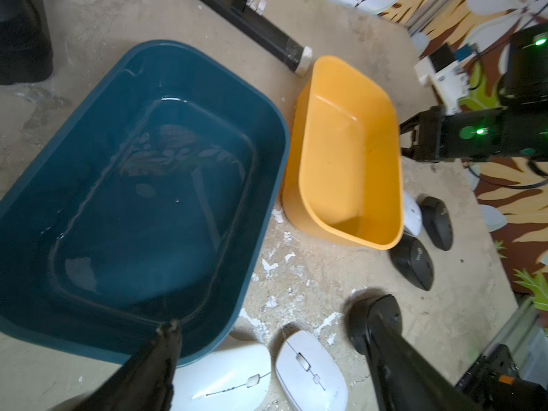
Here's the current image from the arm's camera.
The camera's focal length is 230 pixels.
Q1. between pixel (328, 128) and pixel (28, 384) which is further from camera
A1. Pixel (328, 128).

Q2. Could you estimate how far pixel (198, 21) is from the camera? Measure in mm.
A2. 317 millimetres.

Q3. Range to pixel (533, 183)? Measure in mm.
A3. 512 millimetres.

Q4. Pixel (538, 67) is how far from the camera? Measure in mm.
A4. 216 millimetres.

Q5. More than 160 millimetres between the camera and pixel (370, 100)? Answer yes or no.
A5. Yes.

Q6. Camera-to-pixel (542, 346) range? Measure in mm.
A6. 506 millimetres.

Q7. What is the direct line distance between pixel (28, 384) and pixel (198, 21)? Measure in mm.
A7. 396 millimetres.

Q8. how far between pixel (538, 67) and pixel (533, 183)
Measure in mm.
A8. 454 millimetres.

